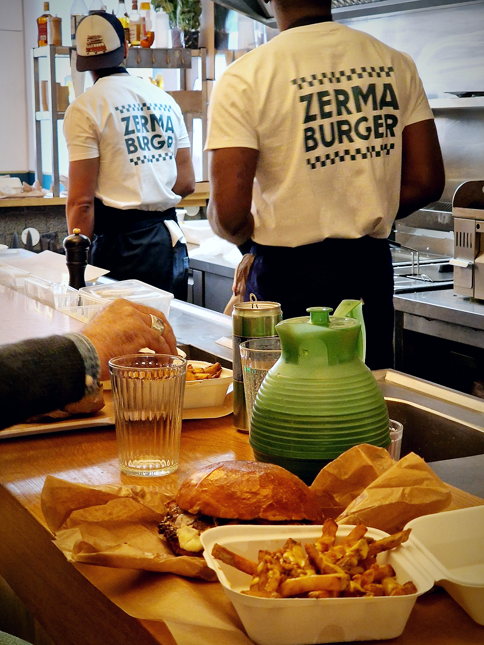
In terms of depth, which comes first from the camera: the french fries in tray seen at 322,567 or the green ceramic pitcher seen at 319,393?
french fries in tray
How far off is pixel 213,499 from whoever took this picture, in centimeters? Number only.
96
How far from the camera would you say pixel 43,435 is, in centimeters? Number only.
128
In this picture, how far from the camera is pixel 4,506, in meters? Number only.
1.13
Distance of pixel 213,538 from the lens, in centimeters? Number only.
90
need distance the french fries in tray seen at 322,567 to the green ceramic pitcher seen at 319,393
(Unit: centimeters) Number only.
24
